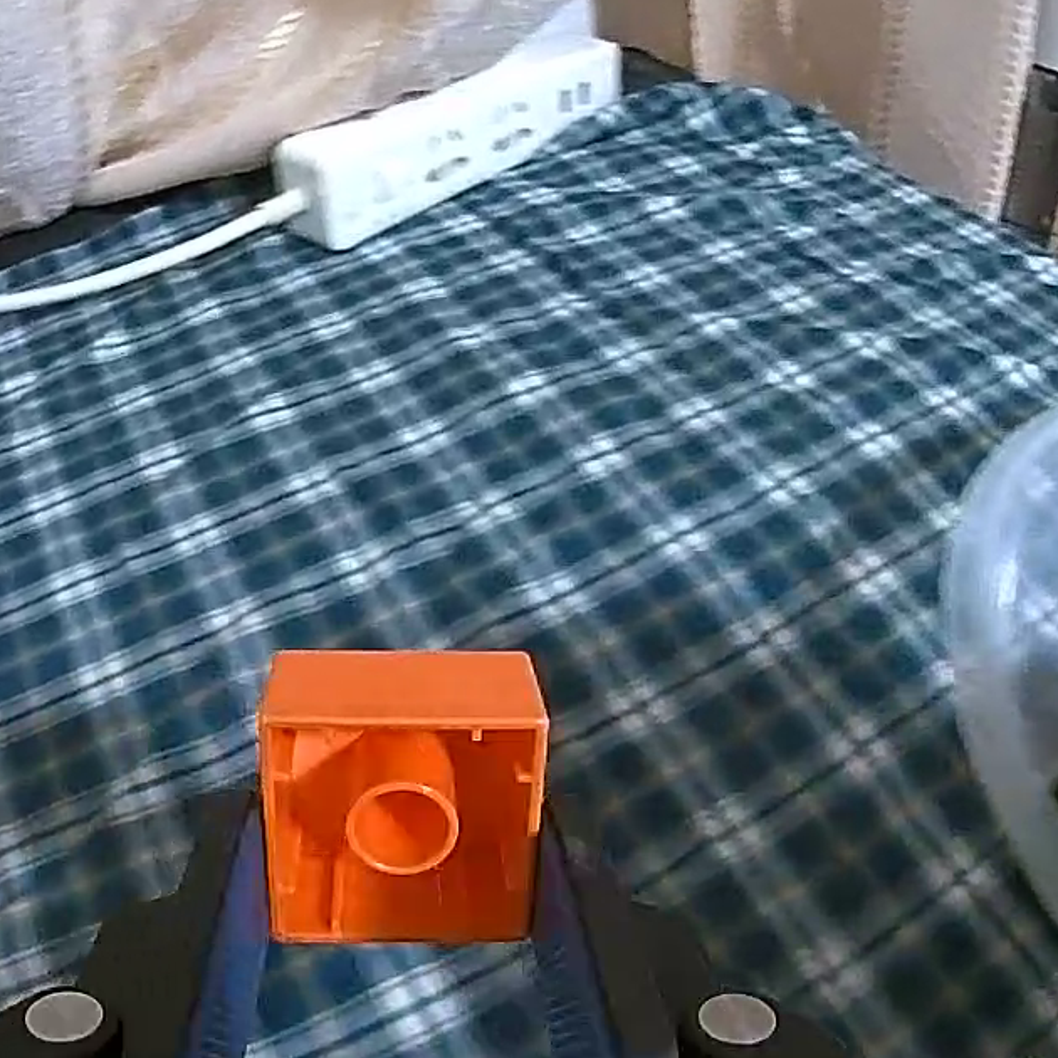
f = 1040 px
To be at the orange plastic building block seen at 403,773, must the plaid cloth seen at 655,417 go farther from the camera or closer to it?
Closer.

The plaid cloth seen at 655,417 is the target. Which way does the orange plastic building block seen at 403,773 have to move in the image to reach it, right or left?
Right.

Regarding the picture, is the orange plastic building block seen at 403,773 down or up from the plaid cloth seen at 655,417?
Down.

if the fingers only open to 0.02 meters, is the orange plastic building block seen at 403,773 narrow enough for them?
Nope.

